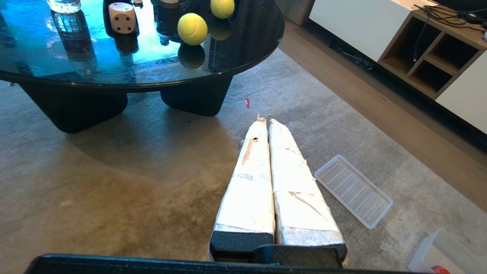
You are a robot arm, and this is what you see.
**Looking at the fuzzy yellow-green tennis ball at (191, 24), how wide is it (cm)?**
The fuzzy yellow-green tennis ball at (191, 24): about 6.4 centimetres.

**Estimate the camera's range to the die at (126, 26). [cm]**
Its depth is about 52.9 centimetres.

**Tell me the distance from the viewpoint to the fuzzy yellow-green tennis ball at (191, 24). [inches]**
About 20.6 inches.

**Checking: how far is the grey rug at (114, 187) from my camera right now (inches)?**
That's 29.8 inches.

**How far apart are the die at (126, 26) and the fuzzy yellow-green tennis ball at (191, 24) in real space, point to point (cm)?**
roughly 14.4 centimetres

